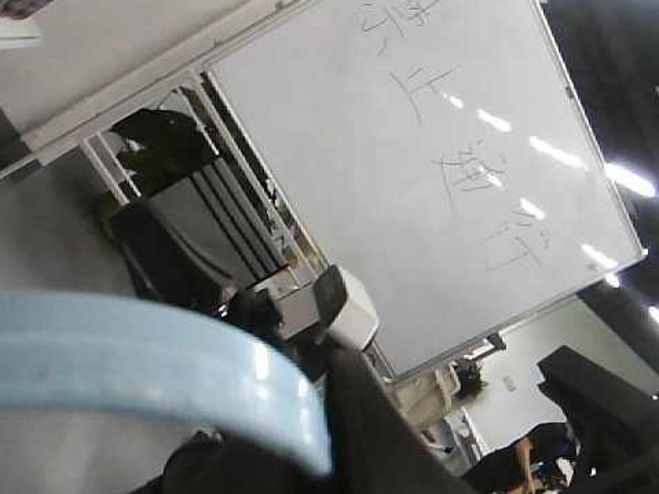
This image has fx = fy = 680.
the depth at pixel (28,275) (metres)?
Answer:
Approximately 2.06 m.
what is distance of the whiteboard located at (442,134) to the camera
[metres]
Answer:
Approximately 2.00 m.
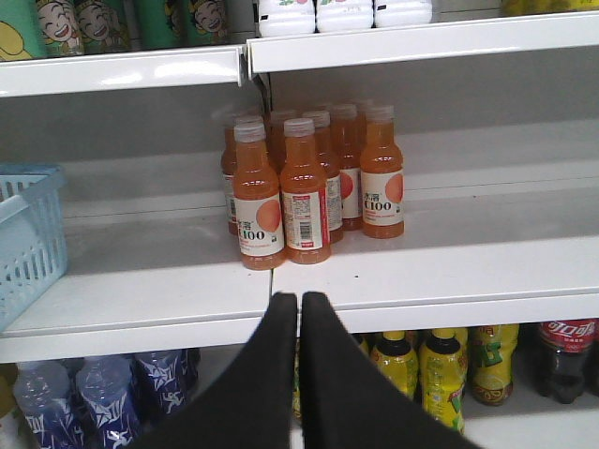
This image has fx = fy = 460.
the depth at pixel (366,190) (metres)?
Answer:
Approximately 0.69 m.
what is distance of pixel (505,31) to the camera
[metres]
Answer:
Approximately 0.42 m.
